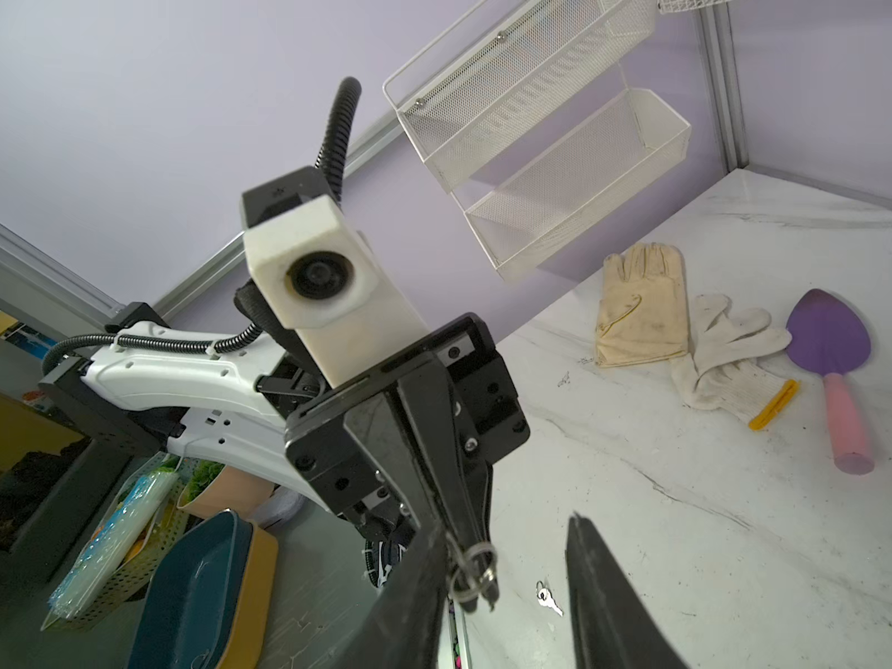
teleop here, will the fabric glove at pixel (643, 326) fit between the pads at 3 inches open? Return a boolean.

False

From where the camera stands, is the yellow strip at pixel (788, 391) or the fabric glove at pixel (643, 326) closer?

The yellow strip

